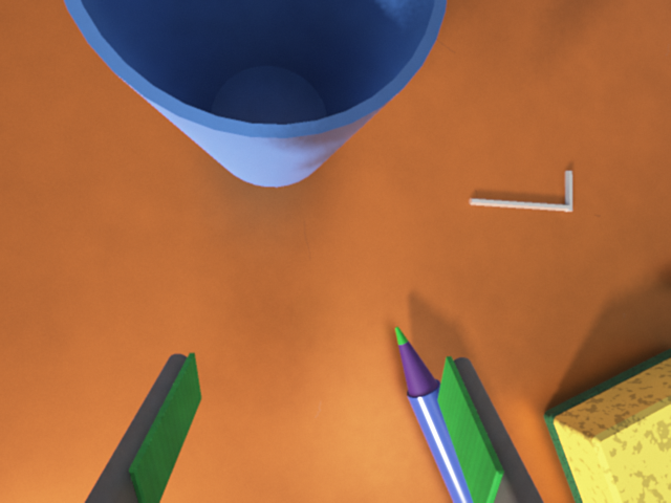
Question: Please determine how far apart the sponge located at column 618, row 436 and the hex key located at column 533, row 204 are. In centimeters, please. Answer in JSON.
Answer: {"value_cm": 11.2}

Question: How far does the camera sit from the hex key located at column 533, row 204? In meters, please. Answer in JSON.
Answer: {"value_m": 0.194}

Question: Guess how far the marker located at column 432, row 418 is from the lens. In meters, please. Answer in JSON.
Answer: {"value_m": 0.165}

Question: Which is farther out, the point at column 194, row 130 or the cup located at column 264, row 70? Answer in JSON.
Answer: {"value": "cup located at column 264, row 70"}

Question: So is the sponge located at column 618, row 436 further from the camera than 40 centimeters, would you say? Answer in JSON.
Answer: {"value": false}

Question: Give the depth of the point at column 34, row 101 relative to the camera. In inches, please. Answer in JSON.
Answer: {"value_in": 6.4}

